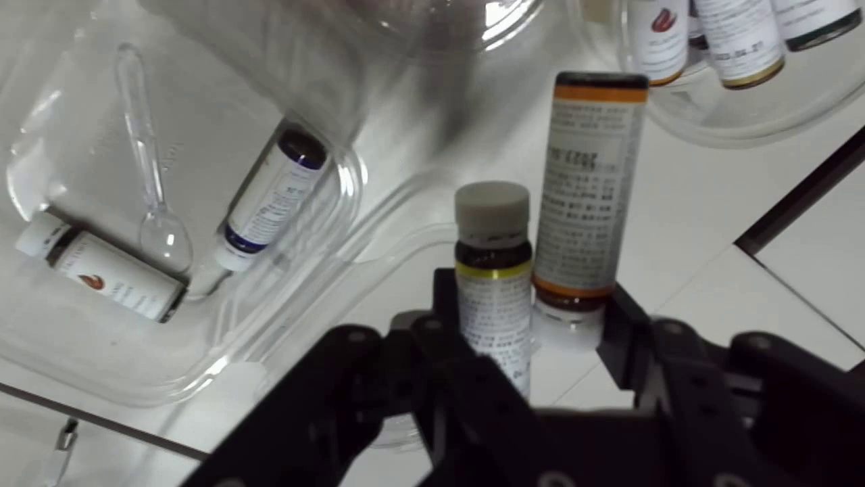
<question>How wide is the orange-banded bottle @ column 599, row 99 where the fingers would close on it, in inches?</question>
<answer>Best guess: 0.9 inches.</answer>
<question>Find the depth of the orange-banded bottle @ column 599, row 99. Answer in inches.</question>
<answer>I'd estimate 5.0 inches.</answer>
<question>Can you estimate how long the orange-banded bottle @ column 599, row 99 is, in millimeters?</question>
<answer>Estimated 81 millimeters.</answer>
